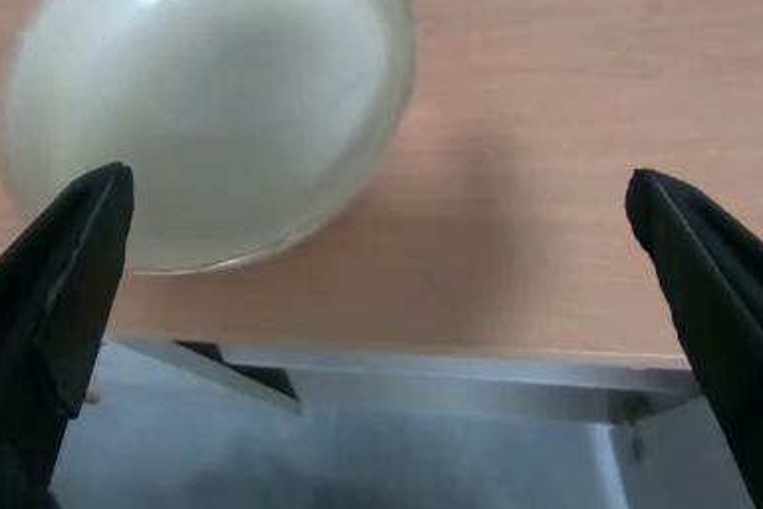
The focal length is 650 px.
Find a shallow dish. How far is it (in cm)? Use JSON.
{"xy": [211, 84], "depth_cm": 25.0}
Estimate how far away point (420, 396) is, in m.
0.956
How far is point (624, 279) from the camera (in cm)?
19.9
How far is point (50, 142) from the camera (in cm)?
23.3
